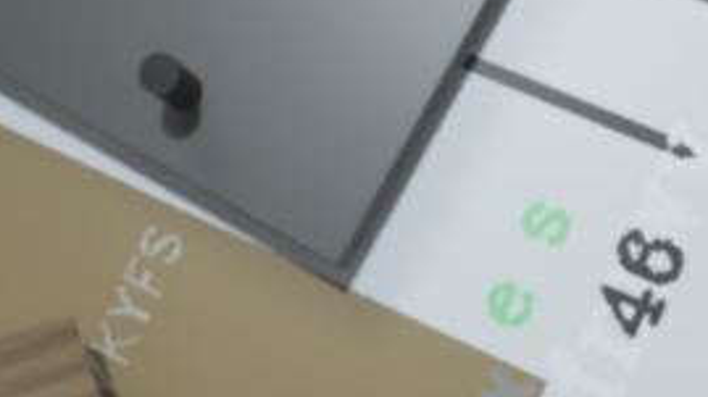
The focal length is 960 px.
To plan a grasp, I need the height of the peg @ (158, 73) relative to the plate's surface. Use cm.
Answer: 1.4 centimetres
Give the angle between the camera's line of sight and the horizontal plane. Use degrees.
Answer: 77 degrees
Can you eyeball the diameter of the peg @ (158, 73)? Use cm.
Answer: 0.8 centimetres
